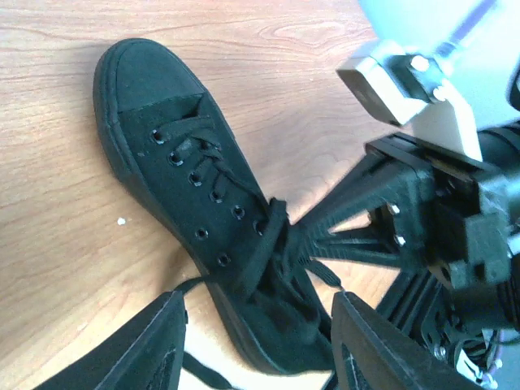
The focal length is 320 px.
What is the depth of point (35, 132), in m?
0.19
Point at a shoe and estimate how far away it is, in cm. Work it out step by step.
Location: (172, 150)
Edge pixels: (110, 48), (307, 370)
Size in pixels = sqrt((307 - 110)**2 + (370 - 48)**2) = 377 px
True size ~ 23.1 cm
Distance = focal length * true size / size in pixels = 320 * 23.1 / 377 = 19.6 cm
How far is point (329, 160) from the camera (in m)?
0.35
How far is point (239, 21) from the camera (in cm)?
34.0
